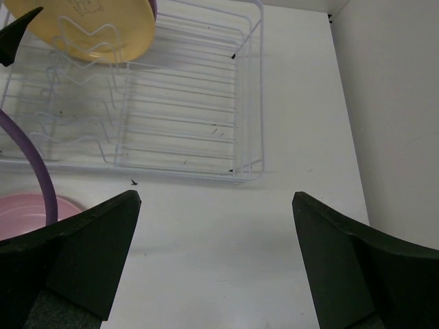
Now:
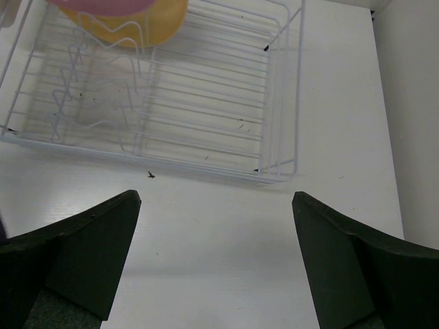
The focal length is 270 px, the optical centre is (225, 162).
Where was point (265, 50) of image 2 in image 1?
[232, 58]
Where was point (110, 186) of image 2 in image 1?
[97, 195]
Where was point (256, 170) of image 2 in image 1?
[231, 170]
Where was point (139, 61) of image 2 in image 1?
[114, 76]
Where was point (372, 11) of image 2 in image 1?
[330, 15]
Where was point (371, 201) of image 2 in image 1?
[337, 190]
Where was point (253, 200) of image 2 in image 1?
[230, 198]
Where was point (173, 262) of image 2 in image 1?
[160, 261]
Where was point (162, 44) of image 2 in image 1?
[135, 59]
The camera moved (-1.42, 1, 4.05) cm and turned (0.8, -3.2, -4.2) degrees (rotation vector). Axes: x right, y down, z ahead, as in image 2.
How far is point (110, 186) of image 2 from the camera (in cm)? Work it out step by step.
Match in image 1: (97, 195)
Lens distortion: small
Corrected for the turn = (97, 195) rotated by (-0.8, 3.2, 4.2) degrees = (113, 189)
Shift in x = 113 − 110 = 3 px, too small to triangulate
Depth ≈ 38.9 cm
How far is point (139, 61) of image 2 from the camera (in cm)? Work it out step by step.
Match in image 1: (114, 76)
Lens distortion: small
Corrected for the turn = (114, 76) rotated by (-0.8, 3.2, 4.2) degrees = (138, 75)
Shift in y = 75 − 61 = 14 px
Pixels from centre = 75 − 162 = -87 px
Depth = (focal length × move down − pixels from centre × move ahead) / shift = (270 × 1 − (-87) × 4.05) / 14 = (270 − (-352.35)) / 14 = 622.35 / 14 = 44.5 cm
